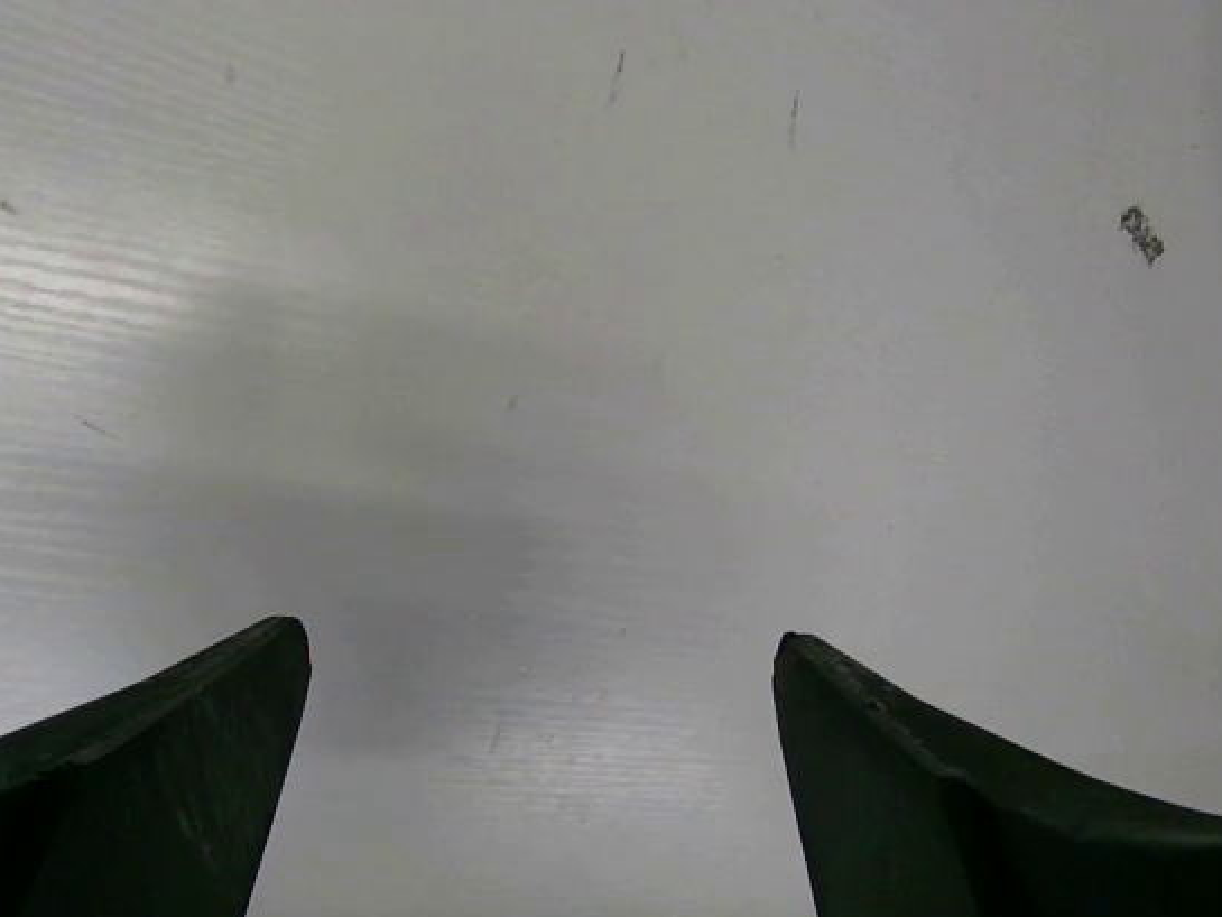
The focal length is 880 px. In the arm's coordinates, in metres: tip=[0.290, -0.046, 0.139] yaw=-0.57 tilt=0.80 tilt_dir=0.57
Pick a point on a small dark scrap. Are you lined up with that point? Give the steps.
Small dark scrap: pixel (1133, 223)
Where the gripper would land if lowered vertically: (389, 532)
Error right in the image ~ 0.302 m
Error up in the image ~ 0.111 m
Image right, in the arm's axes = (cos(yaw), sin(yaw)) = (cos(-0.57), sin(-0.57)) = (0.842, -0.540)
Image up, in the arm's axes = (-sin(yaw), cos(yaw)) = (0.540, 0.842)
Move = error right * image right + error up * image up = 0.302 * (0.842, -0.540) + 0.111 * (0.540, 0.842) = (0.314, -0.070) m
Target = tip + move = (0.290, -0.046) + (0.314, -0.070) = (0.604, -0.116) m
Distance to move = sqrt(0.314**2 + (-0.070)**2) = 0.322 m
Lined up (within 0.02 m)? 0.322 >= 0.02, so no
